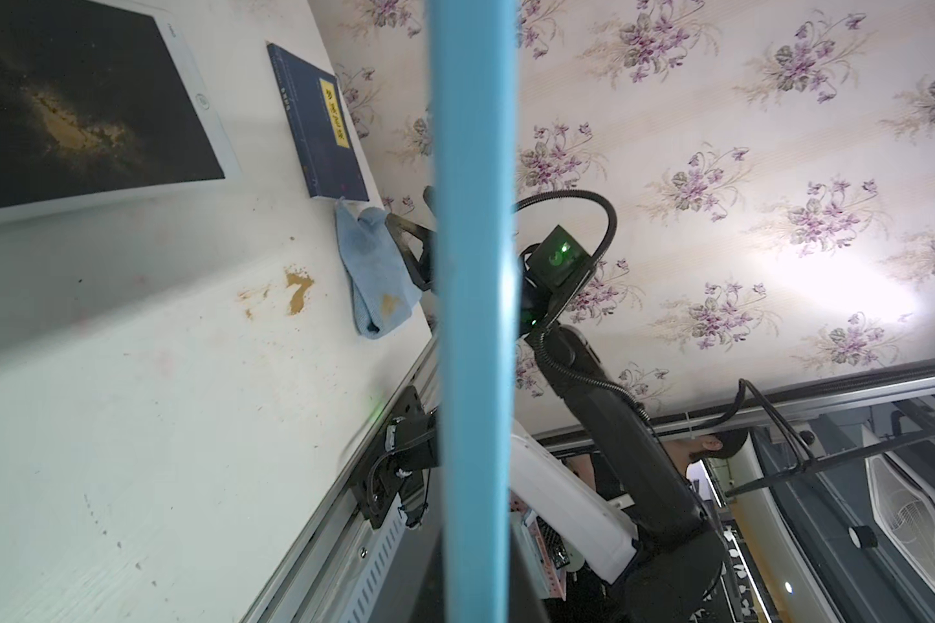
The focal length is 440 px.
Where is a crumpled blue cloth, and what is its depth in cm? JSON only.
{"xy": [374, 266], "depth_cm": 61.8}
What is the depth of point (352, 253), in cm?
59.5
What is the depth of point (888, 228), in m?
0.697
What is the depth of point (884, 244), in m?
0.703
